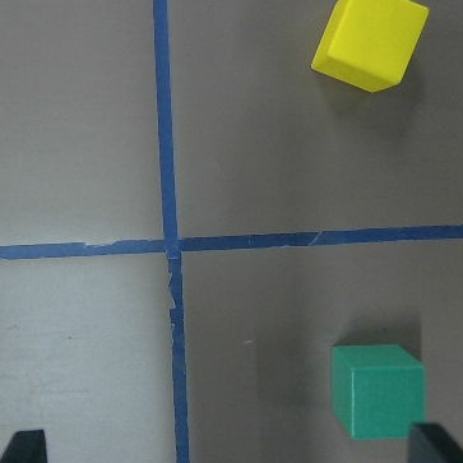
Does the left side of the frame lie nearer to the green cube seen at (379, 382) than the right side does? Answer: no
A crop window starts centred on the image; to bring it closer to the yellow cube seen at (373, 31), should it slide right or left? Answer: right
